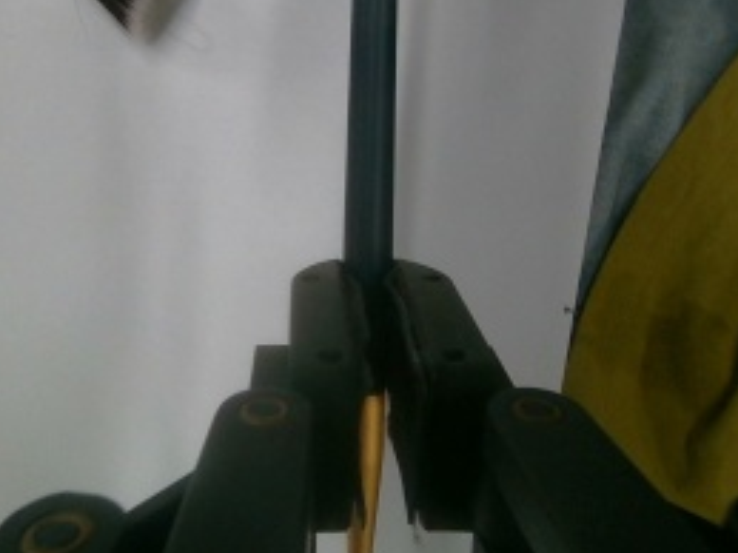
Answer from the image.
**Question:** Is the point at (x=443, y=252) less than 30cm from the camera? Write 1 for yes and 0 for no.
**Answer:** 1

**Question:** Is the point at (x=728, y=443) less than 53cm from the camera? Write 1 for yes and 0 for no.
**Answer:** 1

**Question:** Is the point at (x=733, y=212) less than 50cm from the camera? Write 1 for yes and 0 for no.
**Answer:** 1

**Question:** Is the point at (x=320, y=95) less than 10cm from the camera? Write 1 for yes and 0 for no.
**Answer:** 0

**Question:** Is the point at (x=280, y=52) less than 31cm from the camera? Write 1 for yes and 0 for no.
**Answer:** 1

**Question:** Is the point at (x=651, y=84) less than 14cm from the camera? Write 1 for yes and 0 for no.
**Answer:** 0

